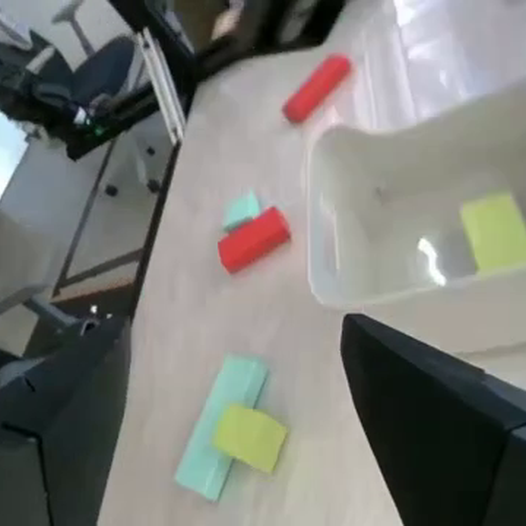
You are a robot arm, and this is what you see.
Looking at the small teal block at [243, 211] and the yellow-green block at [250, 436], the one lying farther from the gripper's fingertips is the small teal block.
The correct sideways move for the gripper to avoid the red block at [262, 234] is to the left.
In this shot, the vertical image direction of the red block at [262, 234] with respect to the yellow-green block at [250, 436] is up.
